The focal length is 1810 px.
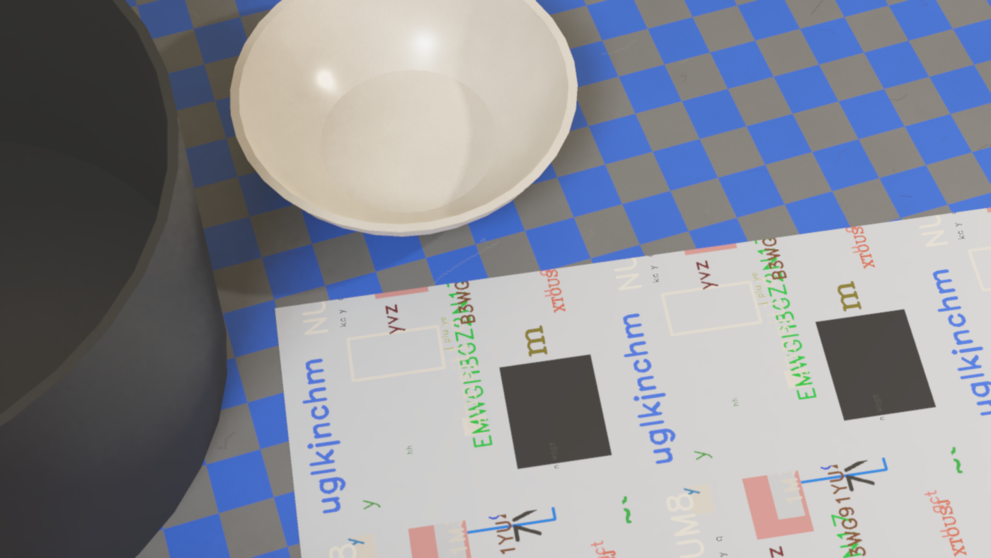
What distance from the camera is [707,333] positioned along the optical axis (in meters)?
0.594

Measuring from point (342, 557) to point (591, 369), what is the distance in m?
0.101

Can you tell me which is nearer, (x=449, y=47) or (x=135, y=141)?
(x=135, y=141)

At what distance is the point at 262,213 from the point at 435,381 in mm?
90

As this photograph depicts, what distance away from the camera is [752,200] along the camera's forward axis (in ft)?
2.041

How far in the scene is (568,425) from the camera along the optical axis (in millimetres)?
577

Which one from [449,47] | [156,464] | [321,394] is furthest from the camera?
[449,47]

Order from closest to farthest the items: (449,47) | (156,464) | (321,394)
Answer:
(156,464), (321,394), (449,47)

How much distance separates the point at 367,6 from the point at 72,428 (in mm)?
225

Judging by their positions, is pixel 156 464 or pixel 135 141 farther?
pixel 135 141

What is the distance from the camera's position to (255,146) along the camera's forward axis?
602mm

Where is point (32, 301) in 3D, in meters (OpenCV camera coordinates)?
(-0.153, 0.007, 0.600)

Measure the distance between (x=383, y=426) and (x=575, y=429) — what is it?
6.1cm

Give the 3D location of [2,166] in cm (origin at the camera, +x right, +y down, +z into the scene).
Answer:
(-17.1, -3.9, 63.0)

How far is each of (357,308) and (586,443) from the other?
0.090 m

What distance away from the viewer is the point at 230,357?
592 mm

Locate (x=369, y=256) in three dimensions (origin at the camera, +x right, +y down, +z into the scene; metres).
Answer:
(-0.042, -0.008, 0.612)

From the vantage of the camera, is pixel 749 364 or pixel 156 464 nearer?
pixel 156 464

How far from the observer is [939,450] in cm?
57.0

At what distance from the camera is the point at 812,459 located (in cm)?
56.9

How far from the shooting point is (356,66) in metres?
0.647

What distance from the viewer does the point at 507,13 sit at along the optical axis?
63.5cm

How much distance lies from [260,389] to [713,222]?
0.534 ft
